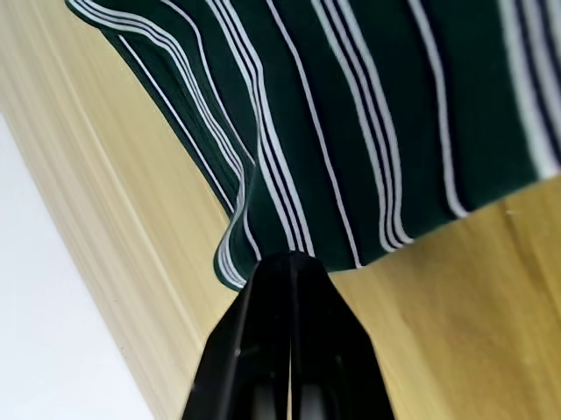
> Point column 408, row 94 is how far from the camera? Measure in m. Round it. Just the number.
0.09
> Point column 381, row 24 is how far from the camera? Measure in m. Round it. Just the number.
0.08
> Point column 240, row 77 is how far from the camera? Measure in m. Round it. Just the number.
0.11
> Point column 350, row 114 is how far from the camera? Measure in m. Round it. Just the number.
0.09
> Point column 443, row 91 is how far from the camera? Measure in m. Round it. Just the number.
0.08
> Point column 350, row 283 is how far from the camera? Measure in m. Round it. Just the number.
0.13
